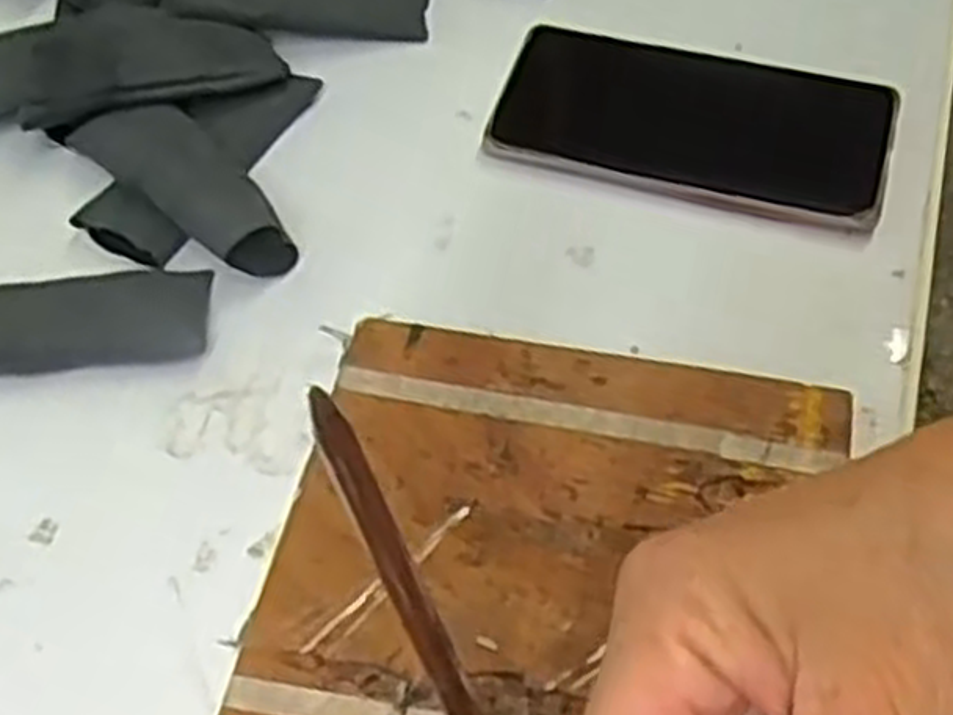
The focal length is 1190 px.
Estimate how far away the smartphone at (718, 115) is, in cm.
49.4
